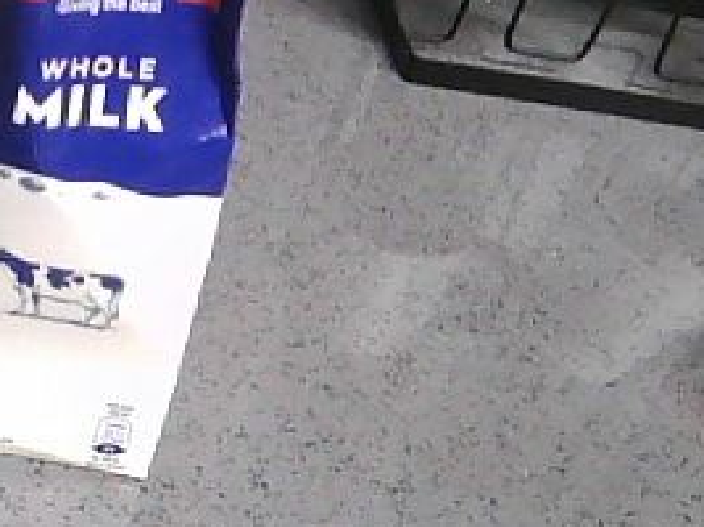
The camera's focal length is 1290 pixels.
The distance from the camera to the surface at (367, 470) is 0.41 m.
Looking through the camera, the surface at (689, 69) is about 0.72 m away.
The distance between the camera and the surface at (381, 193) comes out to 0.54 m.
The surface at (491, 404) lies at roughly 0.46 m from the camera.
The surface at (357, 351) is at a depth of 0.46 m.
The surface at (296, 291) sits 0.48 m from the camera.
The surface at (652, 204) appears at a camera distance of 0.60 m.
